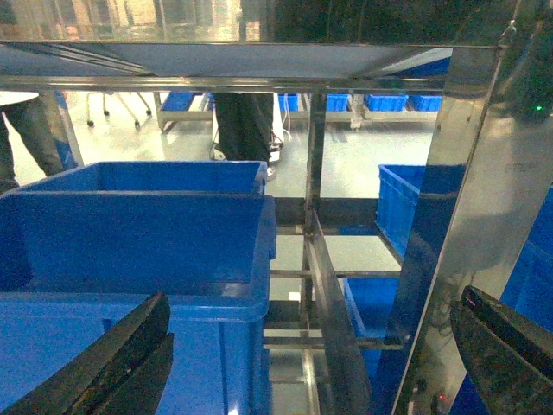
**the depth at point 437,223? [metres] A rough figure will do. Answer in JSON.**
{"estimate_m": 0.17}

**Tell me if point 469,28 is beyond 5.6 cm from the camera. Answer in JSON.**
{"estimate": true}

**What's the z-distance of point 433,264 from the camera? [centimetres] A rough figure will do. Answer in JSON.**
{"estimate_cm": 18}

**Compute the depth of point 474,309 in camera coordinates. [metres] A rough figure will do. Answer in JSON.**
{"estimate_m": 0.09}

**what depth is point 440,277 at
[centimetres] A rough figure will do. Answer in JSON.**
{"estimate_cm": 18}

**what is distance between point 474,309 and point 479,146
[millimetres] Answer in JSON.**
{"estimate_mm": 76}

